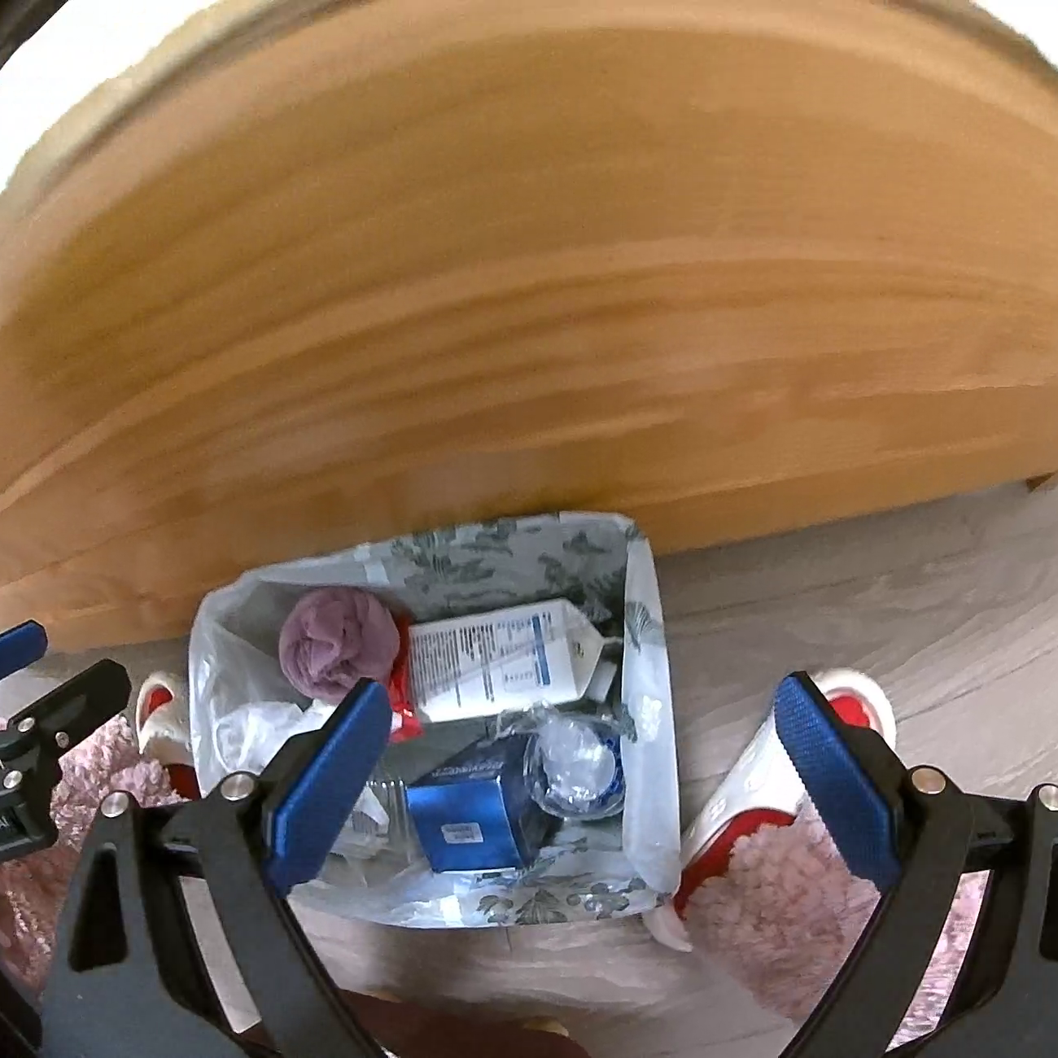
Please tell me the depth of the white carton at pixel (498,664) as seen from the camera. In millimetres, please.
About 314 mm from the camera.
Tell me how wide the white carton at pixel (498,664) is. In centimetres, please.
That'd be about 6.6 cm.
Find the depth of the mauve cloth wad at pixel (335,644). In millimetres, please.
Estimated at 244 mm.
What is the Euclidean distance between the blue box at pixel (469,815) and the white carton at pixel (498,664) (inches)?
It's about 4.0 in.
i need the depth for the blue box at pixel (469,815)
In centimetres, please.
It's 24.1 cm away.
